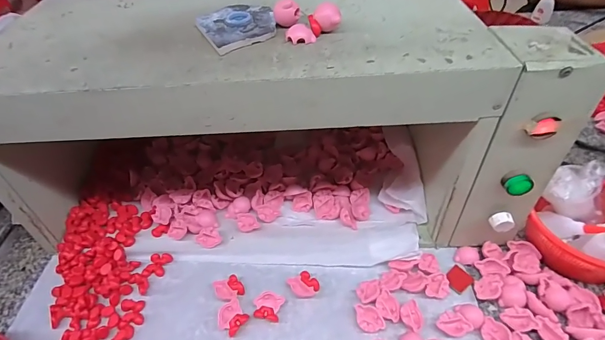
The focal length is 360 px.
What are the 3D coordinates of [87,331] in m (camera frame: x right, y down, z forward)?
(-0.271, 0.203, 0.439)

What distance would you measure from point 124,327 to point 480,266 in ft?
1.535

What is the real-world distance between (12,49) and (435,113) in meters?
0.483

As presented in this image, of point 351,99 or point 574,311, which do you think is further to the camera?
point 574,311

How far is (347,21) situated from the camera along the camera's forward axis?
403mm

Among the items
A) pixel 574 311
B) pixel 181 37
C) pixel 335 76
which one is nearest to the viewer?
pixel 335 76

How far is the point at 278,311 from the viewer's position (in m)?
0.462

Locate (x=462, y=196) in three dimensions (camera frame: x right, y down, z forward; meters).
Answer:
(0.193, 0.031, 0.452)

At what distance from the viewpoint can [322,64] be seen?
1.107ft

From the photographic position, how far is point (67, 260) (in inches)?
19.45

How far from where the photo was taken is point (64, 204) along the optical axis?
53.1 centimetres

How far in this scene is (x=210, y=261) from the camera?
508 millimetres

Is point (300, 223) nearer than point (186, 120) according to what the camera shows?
No

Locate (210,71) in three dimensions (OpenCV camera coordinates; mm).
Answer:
(-89, -95, 334)

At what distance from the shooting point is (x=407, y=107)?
0.348 meters

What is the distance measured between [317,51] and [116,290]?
0.407 meters

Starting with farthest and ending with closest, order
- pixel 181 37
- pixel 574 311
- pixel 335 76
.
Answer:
pixel 574 311 → pixel 181 37 → pixel 335 76

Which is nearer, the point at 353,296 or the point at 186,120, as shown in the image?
the point at 186,120

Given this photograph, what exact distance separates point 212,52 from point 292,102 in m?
0.105

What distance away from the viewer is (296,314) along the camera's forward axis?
1.519 feet

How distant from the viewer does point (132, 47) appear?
0.373 metres

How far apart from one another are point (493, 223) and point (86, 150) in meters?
0.614

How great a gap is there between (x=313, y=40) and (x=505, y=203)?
12.16 inches
